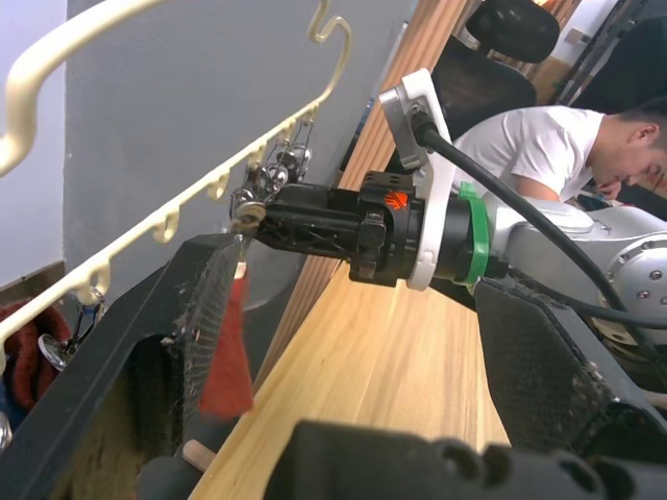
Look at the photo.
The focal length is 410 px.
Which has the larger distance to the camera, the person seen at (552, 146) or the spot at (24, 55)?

person seen at (552, 146)

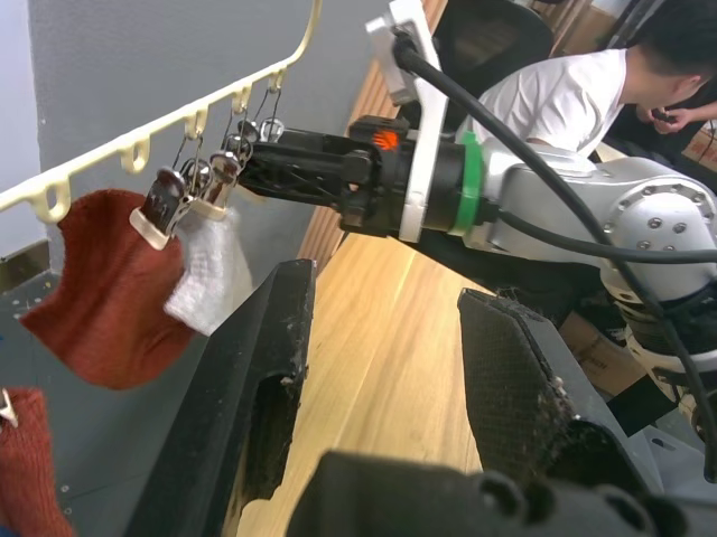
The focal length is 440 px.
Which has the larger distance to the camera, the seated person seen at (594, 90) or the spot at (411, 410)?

seated person seen at (594, 90)

